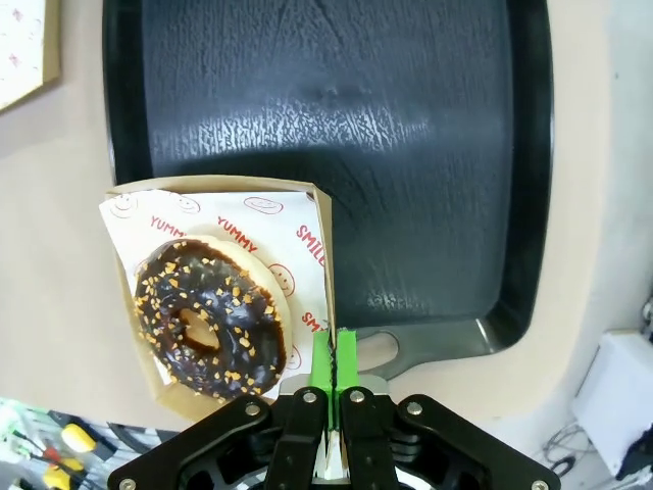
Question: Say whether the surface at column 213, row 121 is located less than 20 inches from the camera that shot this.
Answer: Yes.

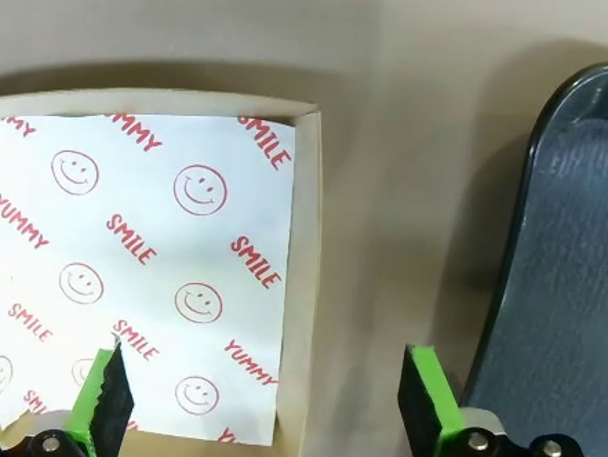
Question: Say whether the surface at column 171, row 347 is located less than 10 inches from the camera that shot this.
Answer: Yes.

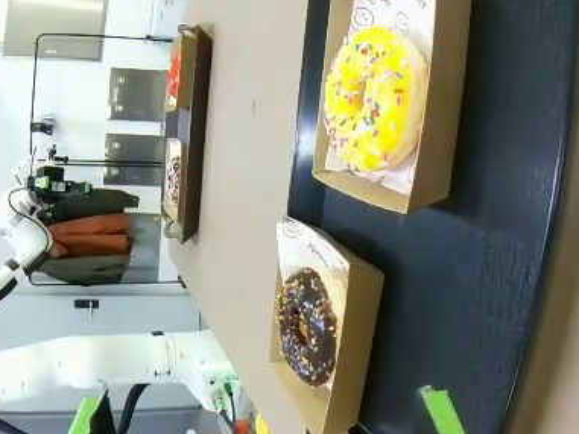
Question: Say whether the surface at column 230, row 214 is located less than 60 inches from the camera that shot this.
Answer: Yes.

